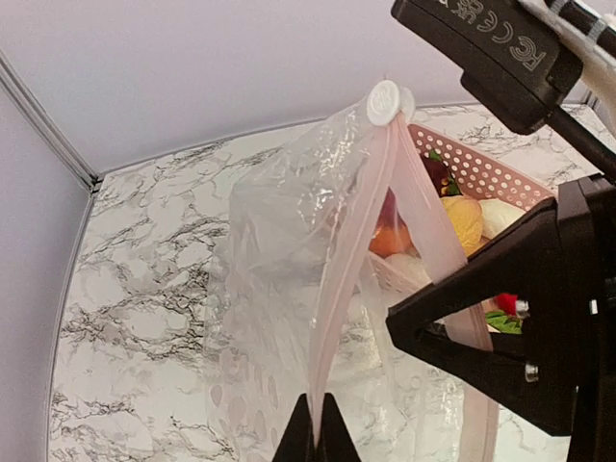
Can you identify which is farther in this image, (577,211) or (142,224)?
(142,224)

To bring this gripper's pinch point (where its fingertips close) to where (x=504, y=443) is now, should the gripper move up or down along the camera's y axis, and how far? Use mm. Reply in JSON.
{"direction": "down", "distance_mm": 174}

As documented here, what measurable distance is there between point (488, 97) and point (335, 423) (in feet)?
0.292

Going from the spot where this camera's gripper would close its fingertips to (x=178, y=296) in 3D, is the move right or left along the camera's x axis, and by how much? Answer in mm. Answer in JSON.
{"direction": "left", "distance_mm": 192}

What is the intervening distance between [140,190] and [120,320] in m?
0.260

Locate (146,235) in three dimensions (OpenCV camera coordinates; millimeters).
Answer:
(-280, -3, 496)

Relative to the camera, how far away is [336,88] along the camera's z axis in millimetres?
542

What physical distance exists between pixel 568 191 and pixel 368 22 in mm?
485

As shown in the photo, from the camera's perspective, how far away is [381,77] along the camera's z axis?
52.7 centimetres

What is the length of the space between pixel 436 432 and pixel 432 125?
0.479 m

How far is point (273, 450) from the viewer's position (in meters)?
0.306

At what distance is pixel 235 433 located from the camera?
1.055 ft

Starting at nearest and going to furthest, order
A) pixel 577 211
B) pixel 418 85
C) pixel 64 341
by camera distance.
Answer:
pixel 577 211 < pixel 64 341 < pixel 418 85

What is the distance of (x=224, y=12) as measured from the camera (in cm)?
41.0

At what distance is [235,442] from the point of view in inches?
12.44

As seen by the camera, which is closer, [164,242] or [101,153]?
[164,242]

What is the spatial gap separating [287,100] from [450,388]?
1.719ft

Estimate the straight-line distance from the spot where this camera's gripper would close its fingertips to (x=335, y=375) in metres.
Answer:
0.272

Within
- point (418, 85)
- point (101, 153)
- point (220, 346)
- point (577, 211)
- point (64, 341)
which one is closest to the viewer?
point (577, 211)

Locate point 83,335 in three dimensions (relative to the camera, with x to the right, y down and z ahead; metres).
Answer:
(-0.371, 0.158, 0.416)

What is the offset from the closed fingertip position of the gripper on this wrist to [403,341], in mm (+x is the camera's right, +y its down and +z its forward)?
(34, -12, 28)

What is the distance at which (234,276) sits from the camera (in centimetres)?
42.5

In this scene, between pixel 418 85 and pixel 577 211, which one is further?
pixel 418 85

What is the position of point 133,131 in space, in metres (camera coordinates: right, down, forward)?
(-0.369, -0.216, 0.571)

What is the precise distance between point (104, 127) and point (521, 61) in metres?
0.712

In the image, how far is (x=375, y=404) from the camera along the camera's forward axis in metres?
0.320

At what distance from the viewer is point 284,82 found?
1.728ft
